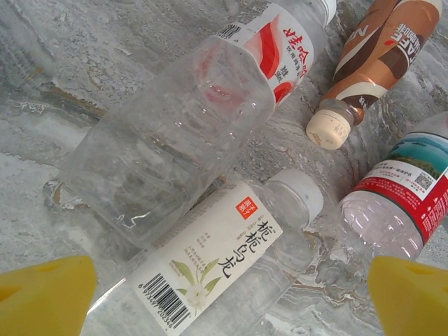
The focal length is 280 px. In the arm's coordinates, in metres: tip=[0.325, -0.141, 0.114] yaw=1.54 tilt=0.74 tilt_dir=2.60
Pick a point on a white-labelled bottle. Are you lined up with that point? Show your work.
White-labelled bottle: at (143, 164)
Spot straight below the gripper: (190, 255)
Gap right in the picture ≈ -0.026 m
Gap up in the picture ≈ 0.042 m
Picture right, in the arm's axes = (cos(yaw), sin(yaw)) = (cos(1.54), sin(1.54)) = (0.031, 1.000)
Picture up, in the arm's axes = (-sin(yaw), cos(yaw)) = (-1.000, 0.031)
Move = gap right × picture right + gap up × picture up = -0.026 × (0.031, 1.000) + 0.042 × (-1.000, 0.031) = (-0.043, -0.025) m
Goal = tip + move = (0.325, -0.141) + (-0.043, -0.025) = (0.282, -0.166) m
Length of the move = √((-0.043)² + (-0.025)²) = 0.050 m
Lined up (within 0.02 m)? 0.050 ≥ 0.02, so no
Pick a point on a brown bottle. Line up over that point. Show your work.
Brown bottle: at (386, 42)
Spot straight below the gripper: (190, 255)
Gap right in the picture ≈ 0.153 m
Gap up in the picture ≈ 0.156 m
Picture right, in the arm's axes = (cos(yaw), sin(yaw)) = (cos(1.54), sin(1.54)) = (0.031, 1.000)
Picture up, in the arm's axes = (-sin(yaw), cos(yaw)) = (-1.000, 0.031)
Move = gap right × picture right + gap up × picture up = 0.153 × (0.031, 1.000) + 0.156 × (-1.000, 0.031) = (-0.151, 0.158) m
Goal = tip + move = (0.325, -0.141) + (-0.151, 0.158) = (0.174, 0.017) m
Length of the move = √((-0.151)² + 0.158²) = 0.219 m
Lined up to begin with (within 0.02 m)? 0.219 ≥ 0.02, so no
